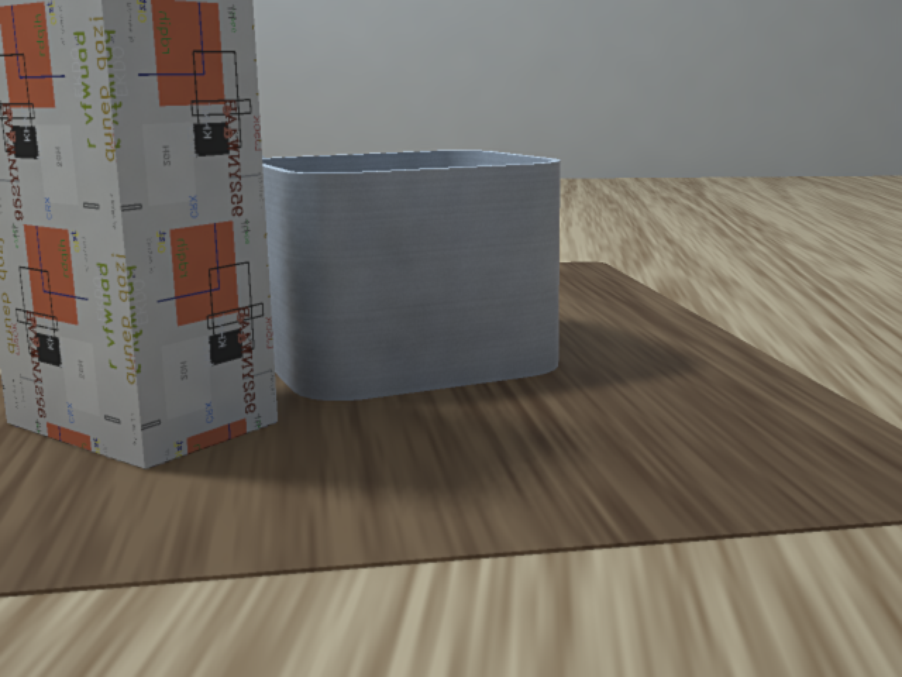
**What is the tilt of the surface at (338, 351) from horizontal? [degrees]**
90

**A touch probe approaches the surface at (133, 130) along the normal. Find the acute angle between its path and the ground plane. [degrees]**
0

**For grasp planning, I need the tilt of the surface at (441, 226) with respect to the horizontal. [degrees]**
90

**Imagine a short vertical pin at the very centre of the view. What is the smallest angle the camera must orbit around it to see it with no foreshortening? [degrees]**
14

